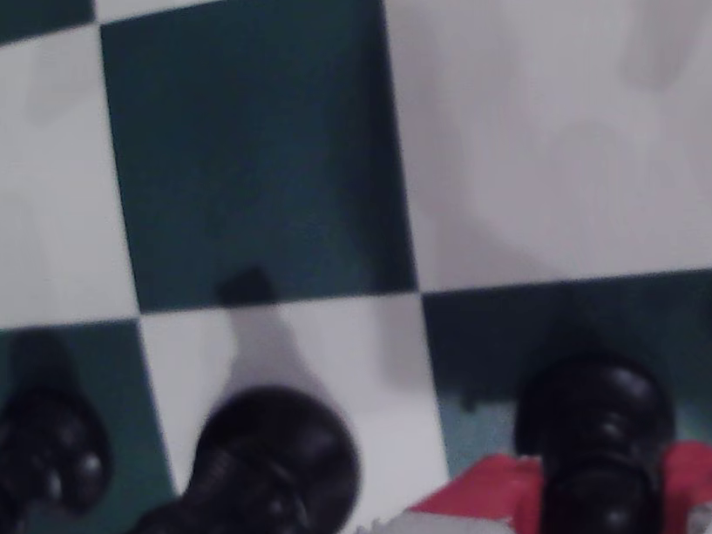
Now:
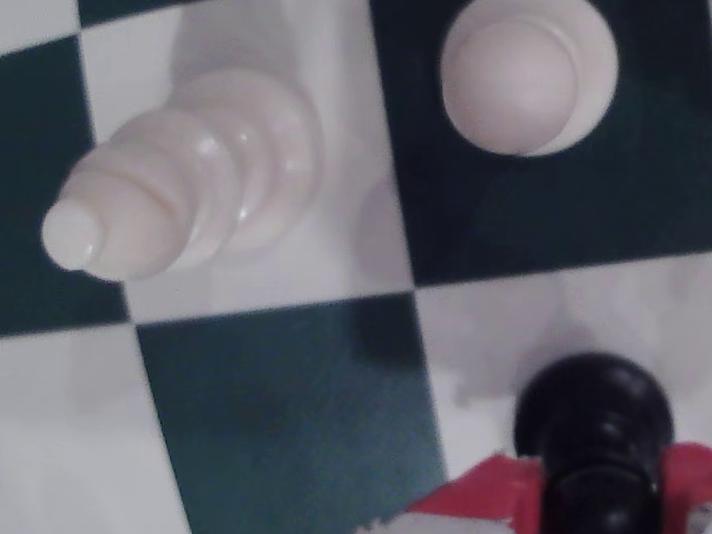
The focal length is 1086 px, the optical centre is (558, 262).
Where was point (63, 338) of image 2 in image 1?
[27, 44]
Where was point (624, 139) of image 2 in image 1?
out of view
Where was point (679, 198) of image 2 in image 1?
out of view
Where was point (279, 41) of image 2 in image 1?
out of view
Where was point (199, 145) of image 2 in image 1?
out of view
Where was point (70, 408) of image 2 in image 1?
[24, 120]
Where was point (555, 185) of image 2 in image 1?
out of view
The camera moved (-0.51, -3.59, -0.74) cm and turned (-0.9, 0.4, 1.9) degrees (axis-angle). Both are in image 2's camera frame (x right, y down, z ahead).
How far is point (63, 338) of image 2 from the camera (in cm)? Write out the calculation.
Match in image 1: (27, 44)
Lens distortion: too large to triangulate
Depth by eye ≈ 12.2 cm
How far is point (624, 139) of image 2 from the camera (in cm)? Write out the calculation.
Match in image 1: out of view, so can't triangulate
Depth by eye ≈ 11.4 cm
